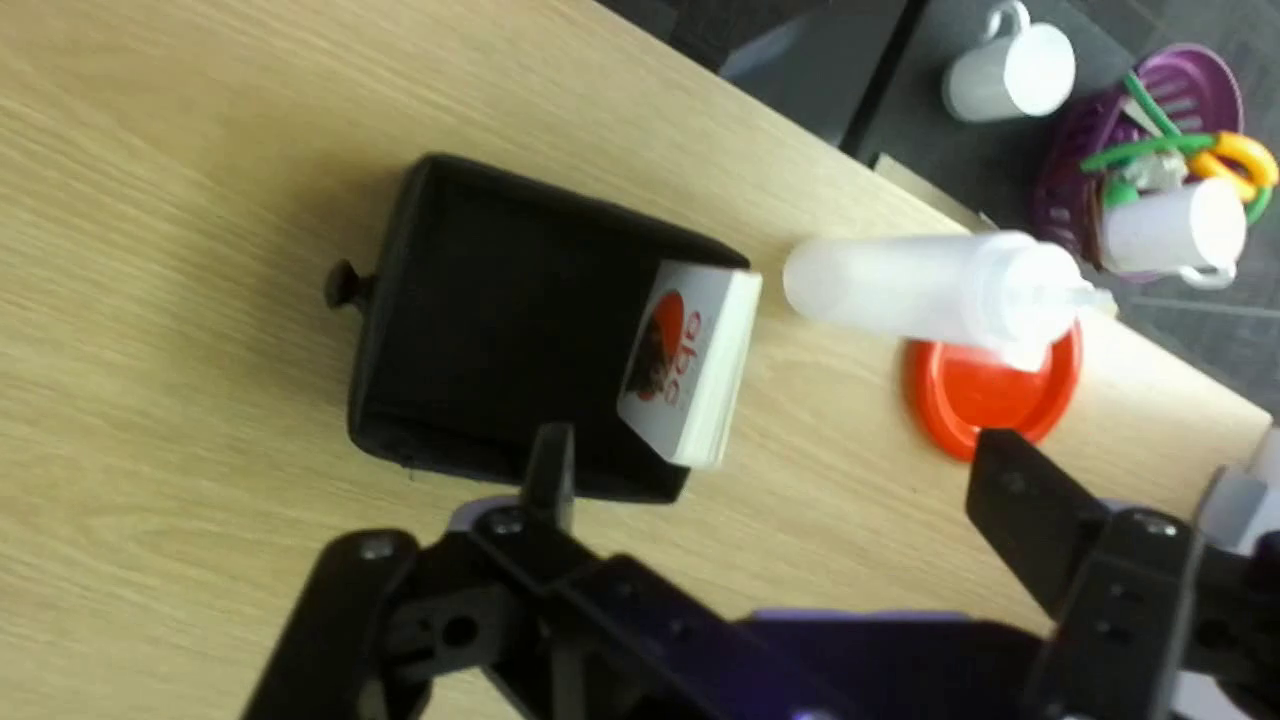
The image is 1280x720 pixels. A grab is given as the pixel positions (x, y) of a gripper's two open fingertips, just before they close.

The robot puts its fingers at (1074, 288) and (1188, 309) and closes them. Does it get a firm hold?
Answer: No

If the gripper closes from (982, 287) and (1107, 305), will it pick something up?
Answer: Yes

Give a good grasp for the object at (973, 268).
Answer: [[1021, 382], [1026, 227]]

